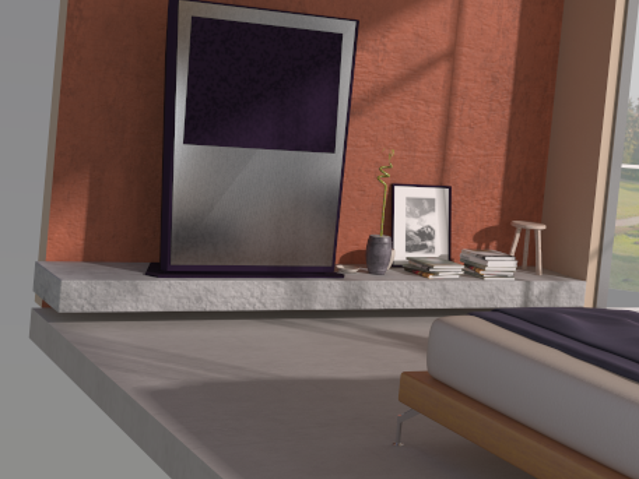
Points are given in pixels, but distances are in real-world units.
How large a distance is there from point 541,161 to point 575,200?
43cm

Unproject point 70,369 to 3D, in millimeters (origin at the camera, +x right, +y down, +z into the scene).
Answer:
(-1268, 658, 6561)

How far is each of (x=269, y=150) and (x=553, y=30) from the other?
8.24 feet

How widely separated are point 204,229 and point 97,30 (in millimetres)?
1318

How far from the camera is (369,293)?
25.1 feet

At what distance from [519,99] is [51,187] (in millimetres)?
3279

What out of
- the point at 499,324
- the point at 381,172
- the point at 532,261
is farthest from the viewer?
the point at 532,261

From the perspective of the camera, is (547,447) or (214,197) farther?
(214,197)

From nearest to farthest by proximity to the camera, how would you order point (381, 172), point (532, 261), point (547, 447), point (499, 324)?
point (547, 447) → point (499, 324) → point (381, 172) → point (532, 261)

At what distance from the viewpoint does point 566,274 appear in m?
8.55

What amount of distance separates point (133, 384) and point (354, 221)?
2659 millimetres

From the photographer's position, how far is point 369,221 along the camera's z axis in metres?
8.22

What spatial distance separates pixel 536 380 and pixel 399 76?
404cm

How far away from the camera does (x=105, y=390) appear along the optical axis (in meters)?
6.01

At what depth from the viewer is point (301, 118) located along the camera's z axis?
7409 millimetres

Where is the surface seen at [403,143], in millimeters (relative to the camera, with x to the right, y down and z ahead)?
(558, -643, 8237)

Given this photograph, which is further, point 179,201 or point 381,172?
point 381,172

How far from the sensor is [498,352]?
4.67 metres

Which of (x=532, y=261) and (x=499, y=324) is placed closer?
(x=499, y=324)

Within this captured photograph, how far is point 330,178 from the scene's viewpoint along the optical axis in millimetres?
7537

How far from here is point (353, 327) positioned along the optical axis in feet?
24.8

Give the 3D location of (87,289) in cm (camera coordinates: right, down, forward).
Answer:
(-125, 26, 687)

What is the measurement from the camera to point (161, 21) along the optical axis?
7.39m
